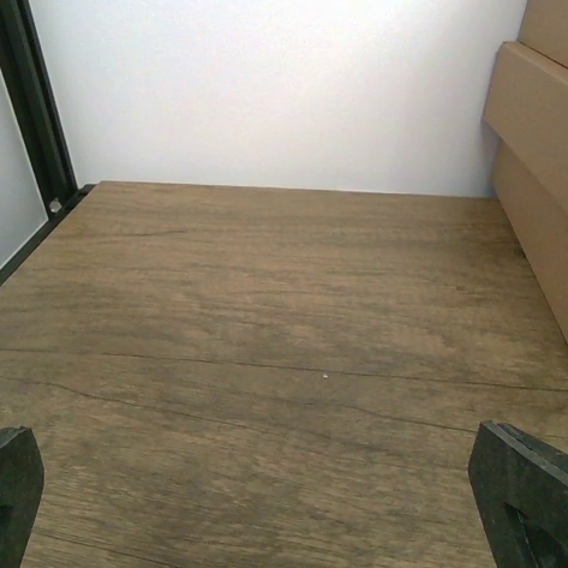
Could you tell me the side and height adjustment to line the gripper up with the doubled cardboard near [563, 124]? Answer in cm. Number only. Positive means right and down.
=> [+18.6, -4.1]
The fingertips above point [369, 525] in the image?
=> yes
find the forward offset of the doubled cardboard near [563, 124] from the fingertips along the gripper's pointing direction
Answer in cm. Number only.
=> 22.1
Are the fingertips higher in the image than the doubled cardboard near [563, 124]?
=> no
